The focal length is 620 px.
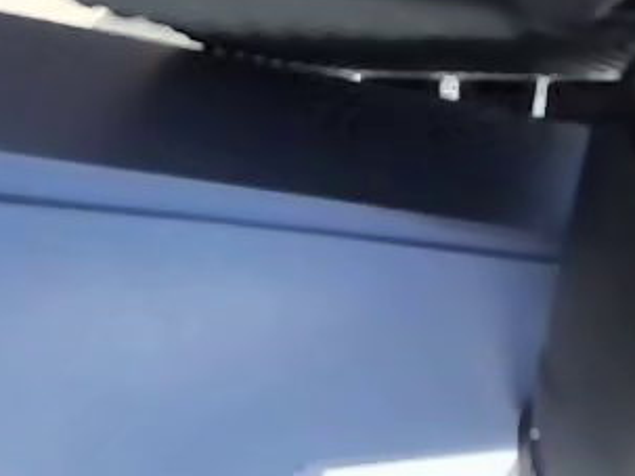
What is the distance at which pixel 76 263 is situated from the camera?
82mm

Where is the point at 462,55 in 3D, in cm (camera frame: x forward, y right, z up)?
(6.5, 1.5, 2.0)

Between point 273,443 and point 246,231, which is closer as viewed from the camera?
point 246,231

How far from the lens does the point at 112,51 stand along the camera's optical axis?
86mm

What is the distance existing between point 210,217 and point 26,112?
0.02 m

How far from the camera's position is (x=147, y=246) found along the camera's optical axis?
0.08 meters

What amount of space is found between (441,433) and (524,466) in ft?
0.05

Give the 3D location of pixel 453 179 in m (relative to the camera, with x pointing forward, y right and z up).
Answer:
(0.079, 0.018, 0.008)

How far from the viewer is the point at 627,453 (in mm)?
62

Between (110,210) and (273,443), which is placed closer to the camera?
(110,210)

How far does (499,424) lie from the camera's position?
0.10m

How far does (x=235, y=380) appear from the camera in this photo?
9.4cm

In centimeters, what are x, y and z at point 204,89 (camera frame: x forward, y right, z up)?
(8.3, -1.4, 1.9)

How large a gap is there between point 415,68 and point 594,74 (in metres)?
0.02

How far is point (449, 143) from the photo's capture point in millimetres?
83

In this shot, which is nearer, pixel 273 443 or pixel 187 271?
pixel 187 271

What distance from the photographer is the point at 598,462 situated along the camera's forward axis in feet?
0.22

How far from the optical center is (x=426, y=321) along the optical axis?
0.285ft

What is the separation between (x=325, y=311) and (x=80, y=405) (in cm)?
3.7
